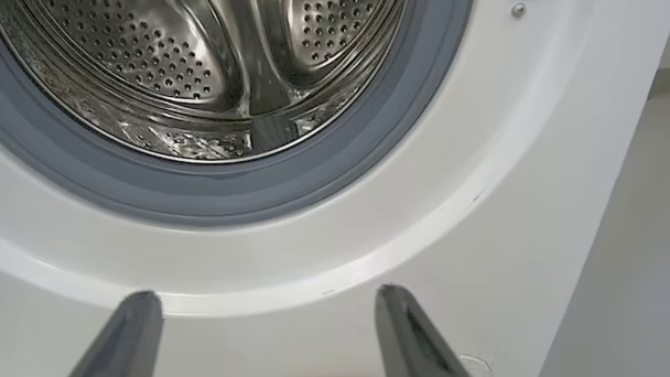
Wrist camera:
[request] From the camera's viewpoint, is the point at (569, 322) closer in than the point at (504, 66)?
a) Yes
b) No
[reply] b
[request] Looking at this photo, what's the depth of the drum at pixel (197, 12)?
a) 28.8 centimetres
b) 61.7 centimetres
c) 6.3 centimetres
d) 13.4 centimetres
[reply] b
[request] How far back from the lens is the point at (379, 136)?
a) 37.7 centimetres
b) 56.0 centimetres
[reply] a
